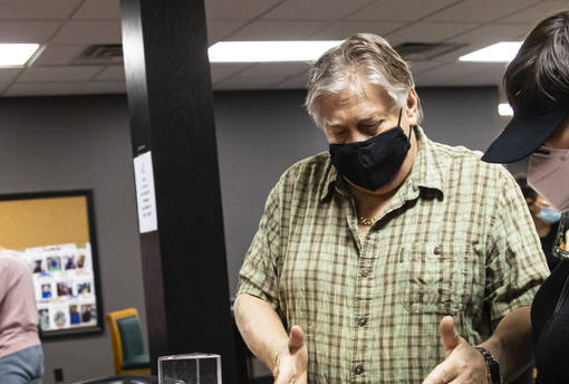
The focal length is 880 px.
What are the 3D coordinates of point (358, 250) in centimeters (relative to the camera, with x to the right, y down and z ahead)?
(18, 15, 229)

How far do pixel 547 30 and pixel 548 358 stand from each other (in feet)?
2.03

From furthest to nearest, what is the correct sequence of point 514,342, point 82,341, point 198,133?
point 82,341 → point 198,133 → point 514,342

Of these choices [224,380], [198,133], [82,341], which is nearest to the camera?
[224,380]

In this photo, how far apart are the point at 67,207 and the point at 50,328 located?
118 centimetres

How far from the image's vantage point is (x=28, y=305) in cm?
516

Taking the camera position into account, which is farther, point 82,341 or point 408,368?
point 82,341

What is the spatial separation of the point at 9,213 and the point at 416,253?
6.44 metres

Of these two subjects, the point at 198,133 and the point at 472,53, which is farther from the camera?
the point at 472,53

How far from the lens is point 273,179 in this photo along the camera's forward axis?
932 cm

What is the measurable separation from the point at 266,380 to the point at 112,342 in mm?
1676

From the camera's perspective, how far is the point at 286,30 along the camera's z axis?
688 centimetres

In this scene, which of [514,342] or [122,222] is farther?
[122,222]

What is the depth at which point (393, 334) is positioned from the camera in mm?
2190

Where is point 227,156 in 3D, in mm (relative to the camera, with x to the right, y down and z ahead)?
(-592, -352, 8937)

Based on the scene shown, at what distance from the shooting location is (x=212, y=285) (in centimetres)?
386

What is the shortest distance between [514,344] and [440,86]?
26.3 feet

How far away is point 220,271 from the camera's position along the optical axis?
388cm

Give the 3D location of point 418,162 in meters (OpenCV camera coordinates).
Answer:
(0.33, -0.07, 2.30)

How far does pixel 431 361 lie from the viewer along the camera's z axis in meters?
2.17

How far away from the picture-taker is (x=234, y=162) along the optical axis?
899 centimetres

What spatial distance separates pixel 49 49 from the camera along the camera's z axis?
6.56 metres

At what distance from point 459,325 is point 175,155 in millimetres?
1900
